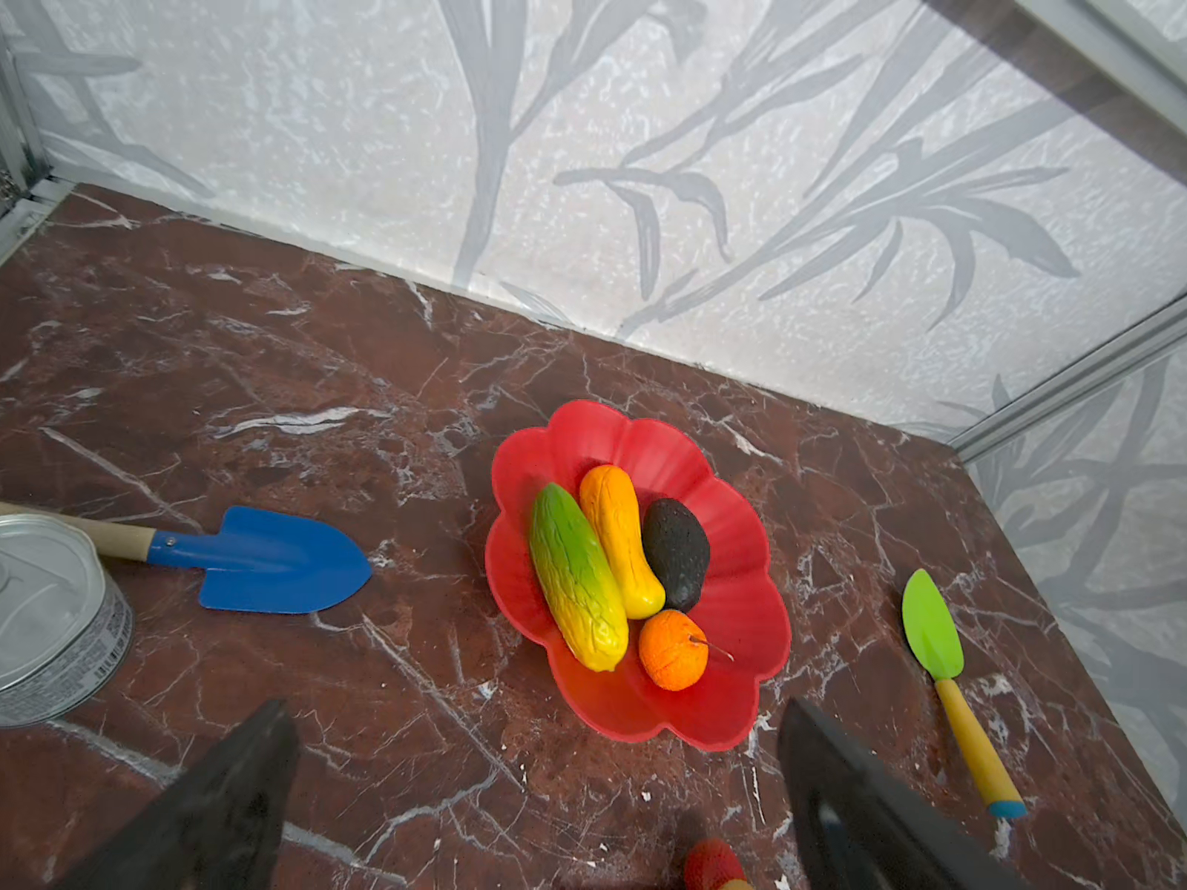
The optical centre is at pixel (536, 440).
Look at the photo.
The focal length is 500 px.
Prompt: In millimeters, what is the displacement from the camera's optical center to the orange ball? Use the axes x right, y down, z forward.
Response: (95, 135, 348)

